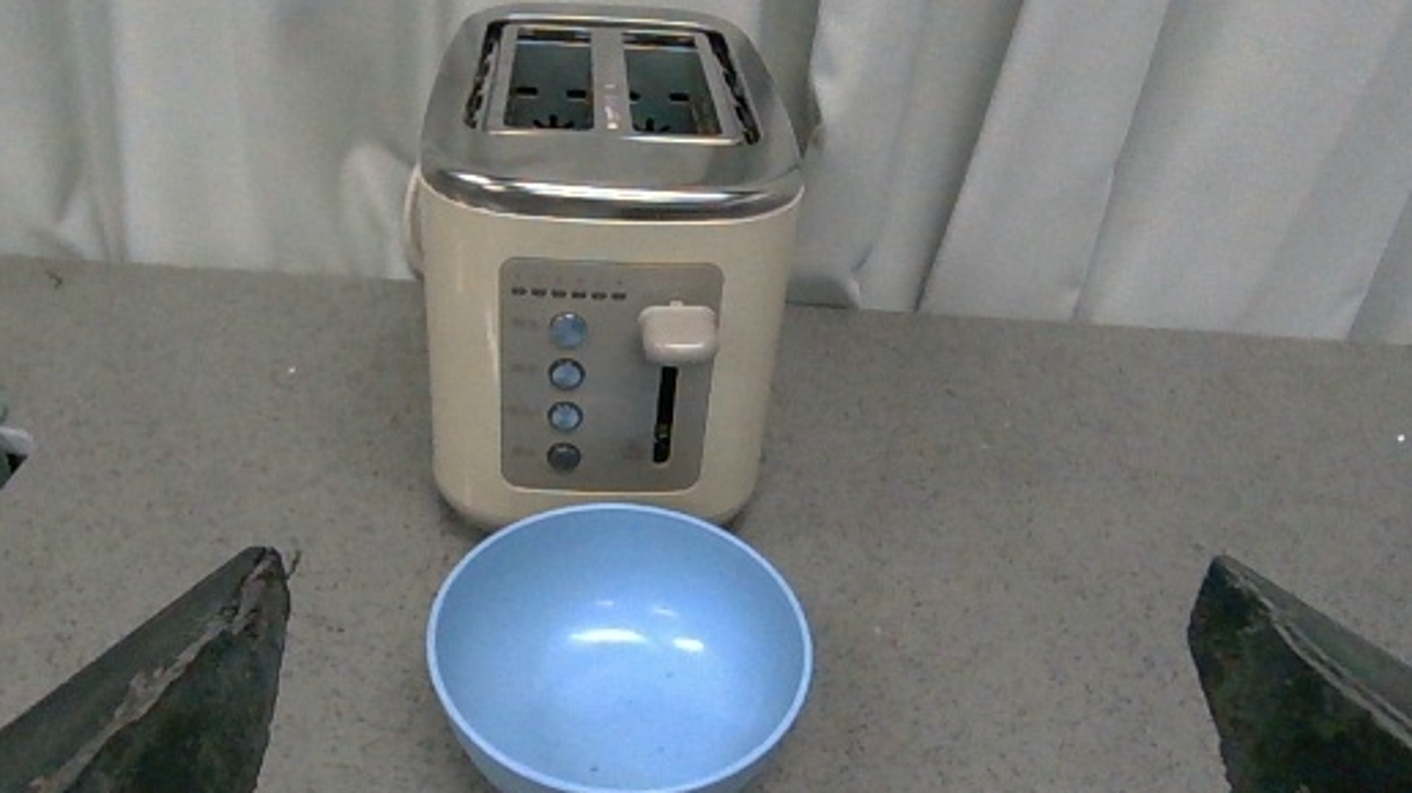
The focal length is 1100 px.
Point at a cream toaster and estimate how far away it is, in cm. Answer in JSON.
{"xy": [614, 261], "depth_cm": 40.8}
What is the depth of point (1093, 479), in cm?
57.6
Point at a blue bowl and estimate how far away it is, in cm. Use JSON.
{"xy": [619, 665], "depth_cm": 44.0}
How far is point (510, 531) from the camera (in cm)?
42.2
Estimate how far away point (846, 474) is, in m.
0.57
